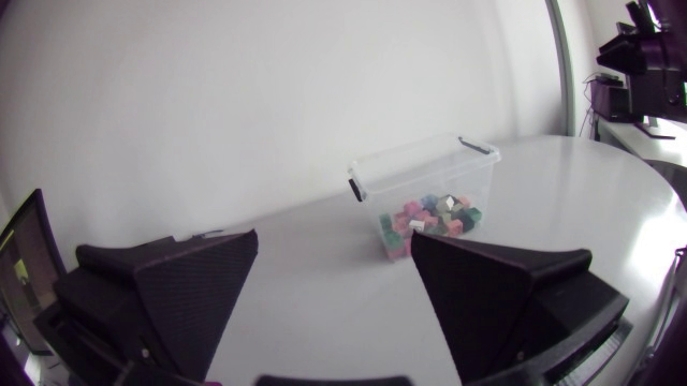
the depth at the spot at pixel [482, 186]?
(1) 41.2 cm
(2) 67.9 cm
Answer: 1
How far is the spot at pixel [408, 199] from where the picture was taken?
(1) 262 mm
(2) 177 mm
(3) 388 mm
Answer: 3
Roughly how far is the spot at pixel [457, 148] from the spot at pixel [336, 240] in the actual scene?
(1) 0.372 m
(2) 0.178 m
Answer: 1
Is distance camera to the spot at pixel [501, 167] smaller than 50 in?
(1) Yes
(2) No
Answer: 1
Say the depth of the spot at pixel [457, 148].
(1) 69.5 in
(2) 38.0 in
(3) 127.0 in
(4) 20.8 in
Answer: 4
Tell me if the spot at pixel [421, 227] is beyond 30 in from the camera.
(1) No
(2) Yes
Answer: 1
